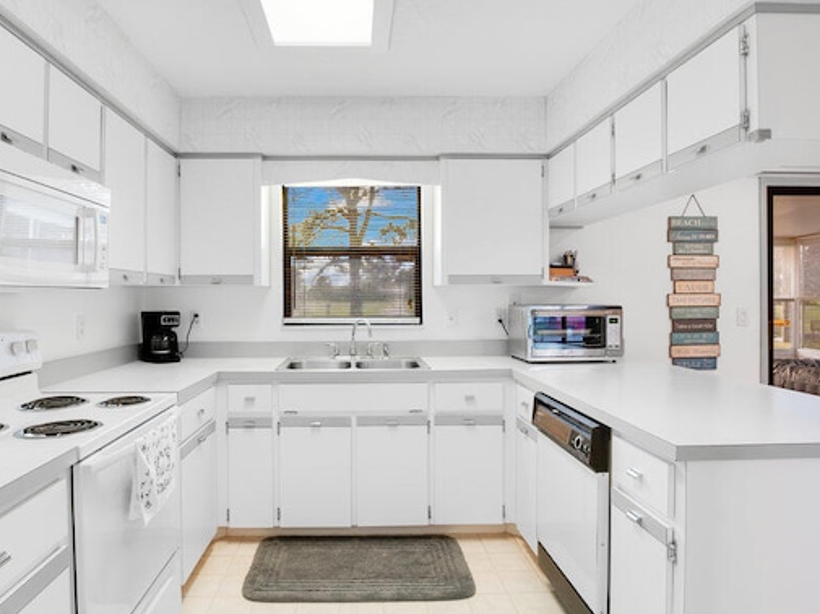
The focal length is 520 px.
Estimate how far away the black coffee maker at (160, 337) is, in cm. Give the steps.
Opposite edges: (160, 311), (160, 363)
True size ~ 29.9 cm
Size in the image = 363 - 311 = 52 px
Depth = focal length * true size / size in the image = 520 * 29.9 / 52 = 299.0 cm
